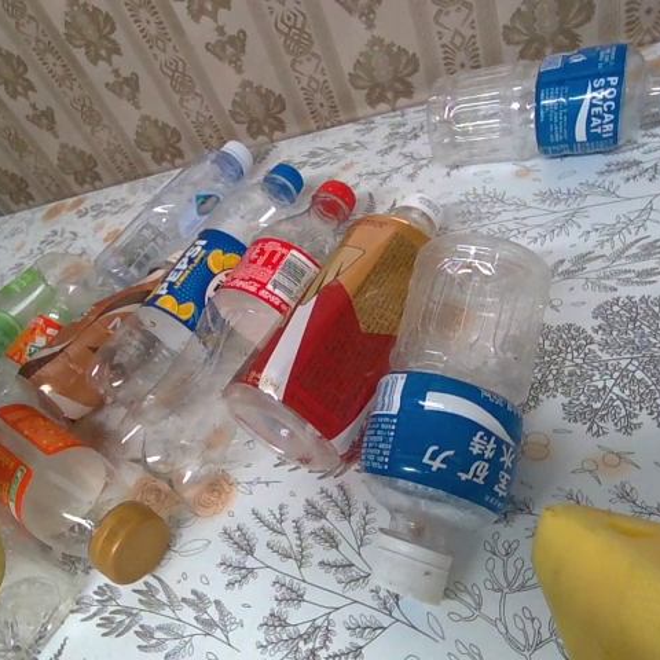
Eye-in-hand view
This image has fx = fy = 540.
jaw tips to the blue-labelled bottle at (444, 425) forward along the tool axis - 4.3in
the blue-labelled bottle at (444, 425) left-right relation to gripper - Right
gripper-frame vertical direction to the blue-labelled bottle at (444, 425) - Down
